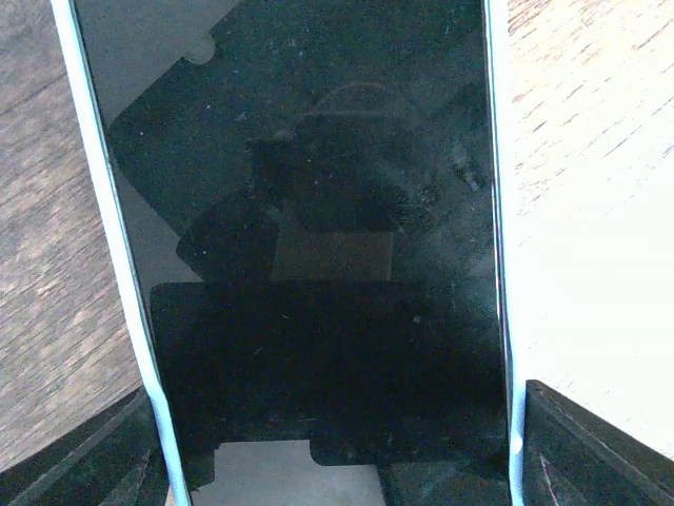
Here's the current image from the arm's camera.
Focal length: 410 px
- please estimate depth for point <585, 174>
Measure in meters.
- 0.085 meters.
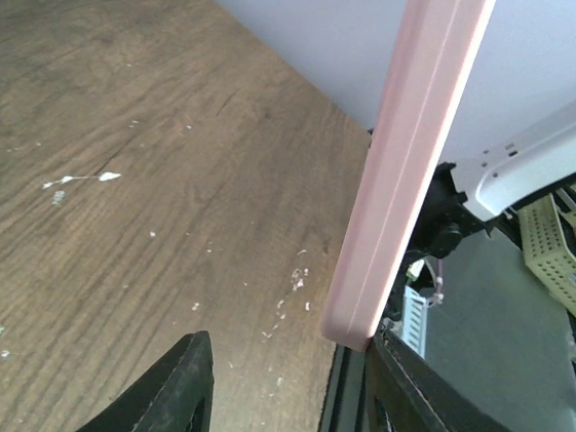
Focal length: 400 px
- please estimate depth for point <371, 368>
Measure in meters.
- 0.090 meters.
